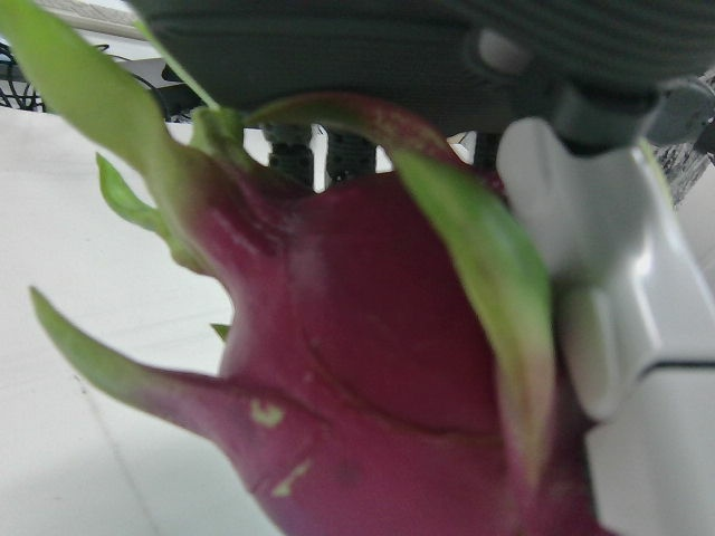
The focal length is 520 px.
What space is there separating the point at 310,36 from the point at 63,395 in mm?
422

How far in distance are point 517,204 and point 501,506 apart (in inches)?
2.01

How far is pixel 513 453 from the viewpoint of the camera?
0.276 ft

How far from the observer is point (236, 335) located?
105 mm

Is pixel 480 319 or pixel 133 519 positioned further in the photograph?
pixel 133 519

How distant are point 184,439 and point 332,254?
388mm

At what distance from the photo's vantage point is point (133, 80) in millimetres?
100

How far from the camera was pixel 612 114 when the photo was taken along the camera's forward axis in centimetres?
6.8

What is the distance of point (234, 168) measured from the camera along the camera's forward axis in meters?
0.105

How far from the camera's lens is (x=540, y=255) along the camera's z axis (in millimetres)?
79

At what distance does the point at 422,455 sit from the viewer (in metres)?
0.090

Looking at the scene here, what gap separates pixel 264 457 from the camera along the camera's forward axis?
0.330 ft

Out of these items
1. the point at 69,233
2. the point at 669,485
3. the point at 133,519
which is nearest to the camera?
the point at 669,485

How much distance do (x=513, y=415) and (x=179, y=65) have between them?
0.265ft

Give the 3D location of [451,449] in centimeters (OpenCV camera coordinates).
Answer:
(1.6, 3.2, 8.9)

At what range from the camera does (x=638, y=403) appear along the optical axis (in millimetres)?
70

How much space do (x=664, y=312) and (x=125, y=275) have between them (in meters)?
0.538

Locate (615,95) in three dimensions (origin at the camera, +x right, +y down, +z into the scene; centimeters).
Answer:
(3.4, -2.3, 6.8)

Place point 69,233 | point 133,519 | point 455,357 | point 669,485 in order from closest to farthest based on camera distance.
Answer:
point 669,485, point 455,357, point 133,519, point 69,233

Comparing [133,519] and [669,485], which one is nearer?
[669,485]

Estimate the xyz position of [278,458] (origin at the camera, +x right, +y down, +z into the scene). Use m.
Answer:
(-0.015, 0.037, 0.099)

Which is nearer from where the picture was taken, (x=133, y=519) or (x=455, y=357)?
(x=455, y=357)

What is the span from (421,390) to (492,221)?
3.1cm
